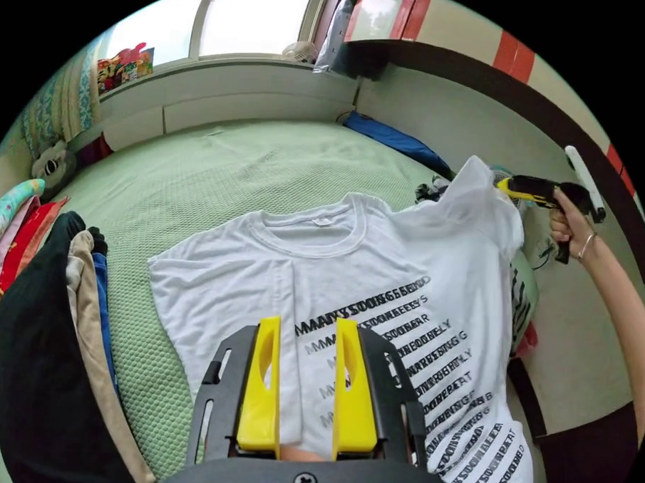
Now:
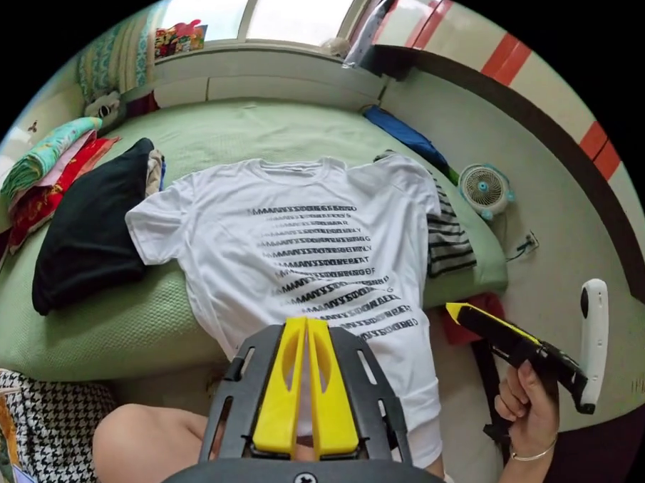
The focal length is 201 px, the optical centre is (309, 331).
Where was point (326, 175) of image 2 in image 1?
[367, 226]
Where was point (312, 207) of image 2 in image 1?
[375, 300]
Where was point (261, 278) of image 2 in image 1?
hidden
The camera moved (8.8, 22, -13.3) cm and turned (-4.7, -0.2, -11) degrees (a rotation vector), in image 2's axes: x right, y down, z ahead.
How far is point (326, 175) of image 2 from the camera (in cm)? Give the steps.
In image 1: (367, 226)
Lens distortion: too large to triangulate
Estimated depth ≈ 42.1 cm
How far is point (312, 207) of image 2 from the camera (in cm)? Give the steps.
In image 1: (375, 300)
Lens distortion: too large to triangulate
Estimated depth ≈ 38.3 cm
